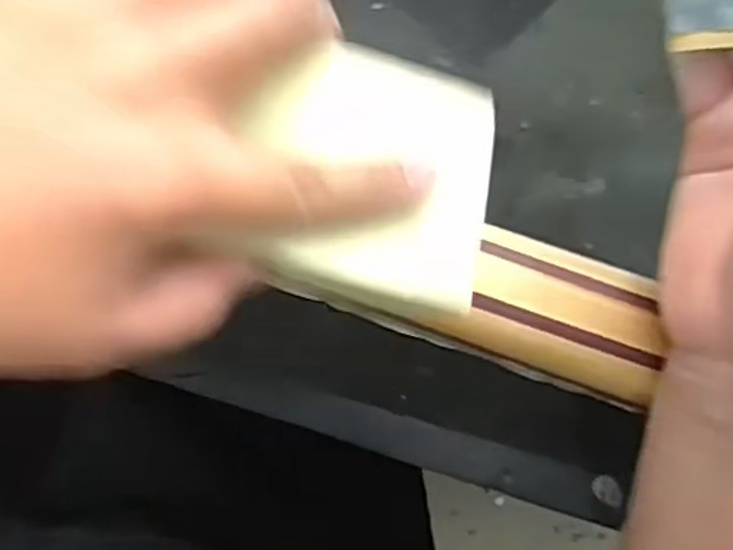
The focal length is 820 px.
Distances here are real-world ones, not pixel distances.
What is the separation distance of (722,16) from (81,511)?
39.6cm

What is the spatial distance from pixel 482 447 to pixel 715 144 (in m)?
0.152

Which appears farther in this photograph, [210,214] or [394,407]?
[394,407]

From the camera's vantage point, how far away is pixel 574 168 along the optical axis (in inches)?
15.73

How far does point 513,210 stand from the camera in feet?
1.282

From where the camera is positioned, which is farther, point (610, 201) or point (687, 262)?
point (610, 201)

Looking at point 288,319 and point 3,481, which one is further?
point 3,481

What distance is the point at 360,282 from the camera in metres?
0.267

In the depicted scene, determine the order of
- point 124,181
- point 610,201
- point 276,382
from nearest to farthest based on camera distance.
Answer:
point 124,181 < point 276,382 < point 610,201

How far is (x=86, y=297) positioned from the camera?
7.97 inches

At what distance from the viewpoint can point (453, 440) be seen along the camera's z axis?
1.186ft

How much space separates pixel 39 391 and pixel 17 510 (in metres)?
0.068

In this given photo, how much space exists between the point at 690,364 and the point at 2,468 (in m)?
0.367

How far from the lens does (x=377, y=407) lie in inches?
14.39

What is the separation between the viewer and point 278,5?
21.8 cm

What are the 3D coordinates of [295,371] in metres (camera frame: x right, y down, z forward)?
(-0.032, 0.043, 0.363)

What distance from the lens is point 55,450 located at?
464 mm

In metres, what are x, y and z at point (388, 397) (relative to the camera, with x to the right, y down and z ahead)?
(0.009, 0.054, 0.366)

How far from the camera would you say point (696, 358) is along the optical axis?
28.9cm

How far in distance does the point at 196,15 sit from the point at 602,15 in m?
0.270

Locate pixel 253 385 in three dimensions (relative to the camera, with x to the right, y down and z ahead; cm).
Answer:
(-5.0, 4.9, 35.9)

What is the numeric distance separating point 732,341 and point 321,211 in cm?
13.8

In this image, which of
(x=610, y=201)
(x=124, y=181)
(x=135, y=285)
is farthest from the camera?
(x=610, y=201)
